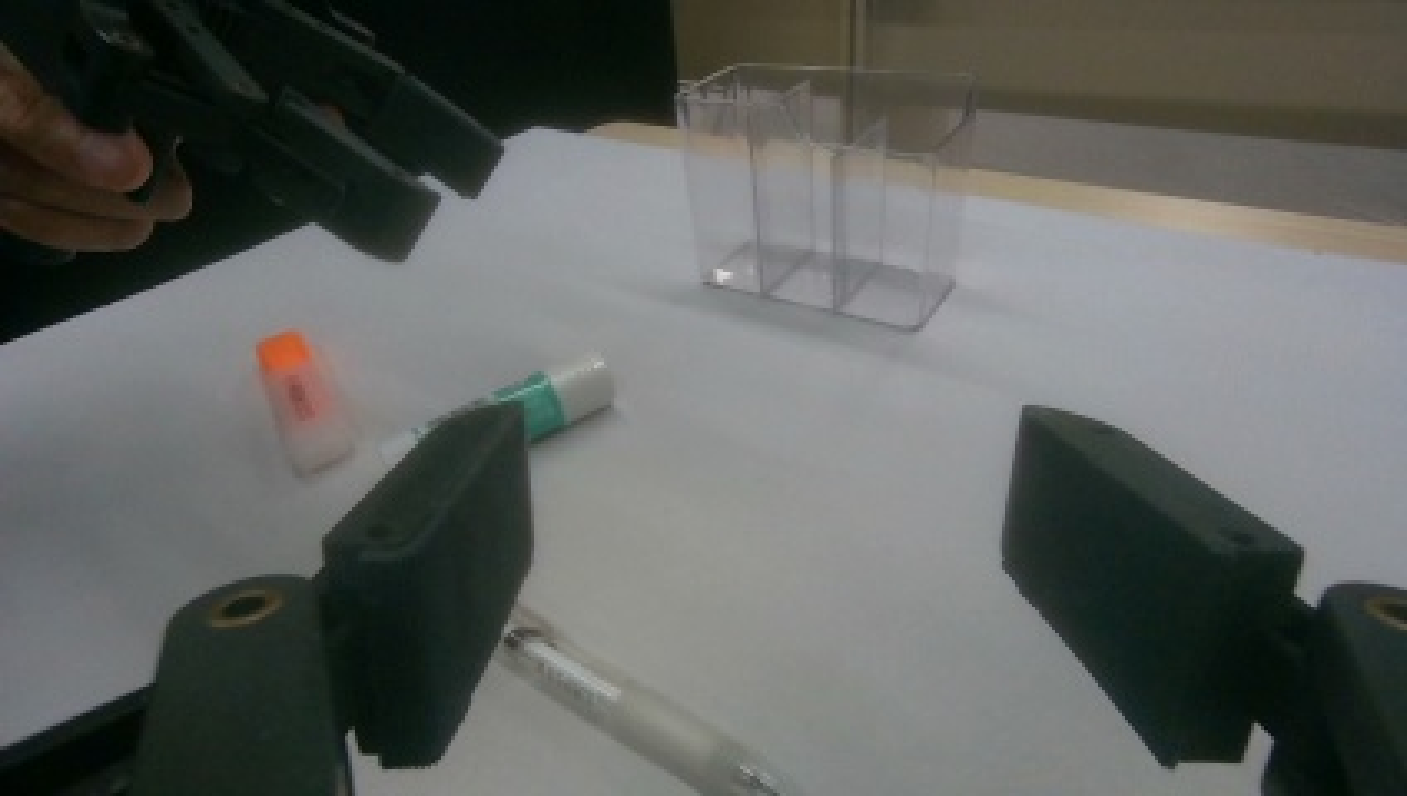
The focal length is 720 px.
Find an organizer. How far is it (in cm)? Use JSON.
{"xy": [831, 187], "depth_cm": 32.0}
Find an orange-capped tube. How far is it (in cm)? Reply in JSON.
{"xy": [303, 399], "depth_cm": 33.2}
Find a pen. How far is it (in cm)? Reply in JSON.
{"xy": [635, 704], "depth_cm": 20.6}
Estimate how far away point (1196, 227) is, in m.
0.435
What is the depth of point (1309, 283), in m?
0.340
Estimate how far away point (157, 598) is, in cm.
26.1
